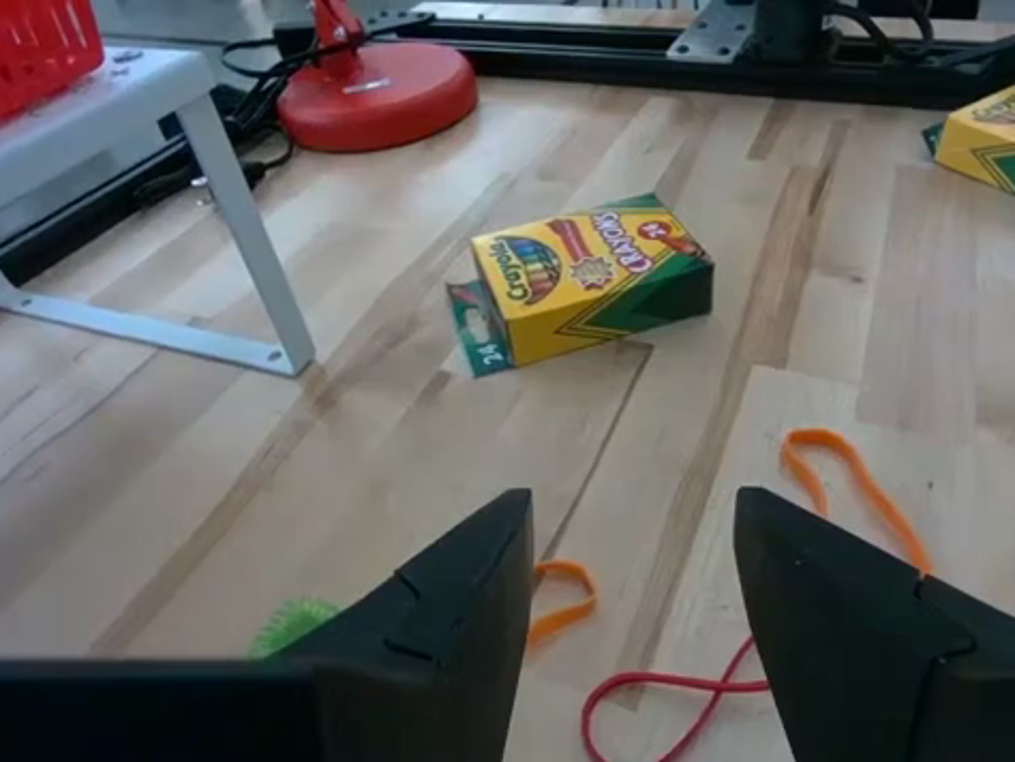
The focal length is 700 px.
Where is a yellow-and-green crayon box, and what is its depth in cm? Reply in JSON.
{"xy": [596, 275], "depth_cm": 30.7}
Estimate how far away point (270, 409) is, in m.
0.30
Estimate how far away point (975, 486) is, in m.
0.24
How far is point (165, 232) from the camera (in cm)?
42.4
